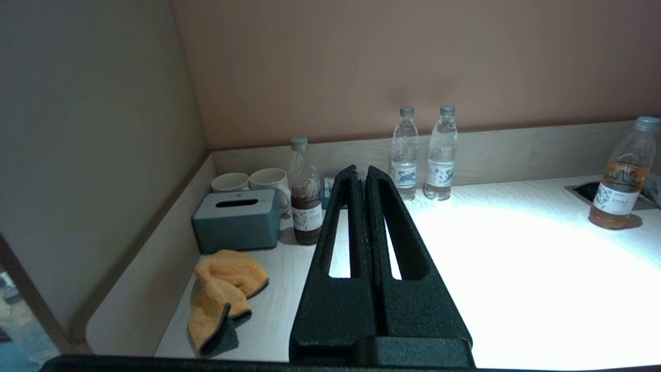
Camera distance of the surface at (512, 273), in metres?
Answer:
0.604 metres.
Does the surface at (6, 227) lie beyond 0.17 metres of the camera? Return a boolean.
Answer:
True
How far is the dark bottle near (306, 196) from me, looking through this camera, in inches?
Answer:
25.9 inches.
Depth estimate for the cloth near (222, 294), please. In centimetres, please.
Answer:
51.9 centimetres.
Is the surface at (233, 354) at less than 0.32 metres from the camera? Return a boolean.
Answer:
False
